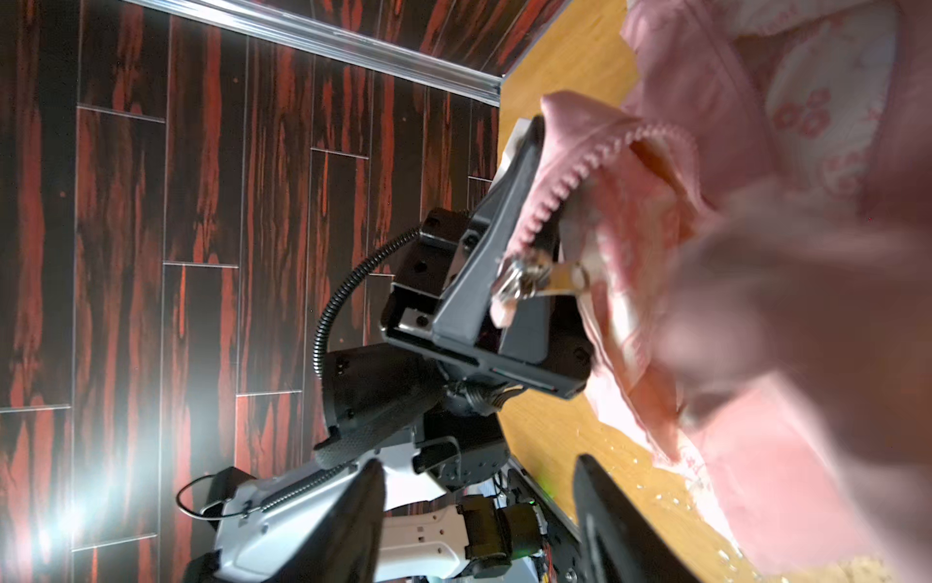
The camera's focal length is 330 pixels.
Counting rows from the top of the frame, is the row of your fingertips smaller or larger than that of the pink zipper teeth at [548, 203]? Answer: The row number is larger for the fingertips.
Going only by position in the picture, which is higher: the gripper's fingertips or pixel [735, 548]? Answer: The gripper's fingertips are higher in the picture.
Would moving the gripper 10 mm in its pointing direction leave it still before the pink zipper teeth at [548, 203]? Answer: Yep.
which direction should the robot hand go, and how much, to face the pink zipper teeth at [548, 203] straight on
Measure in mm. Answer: Just 22 mm to the right and 67 mm up.
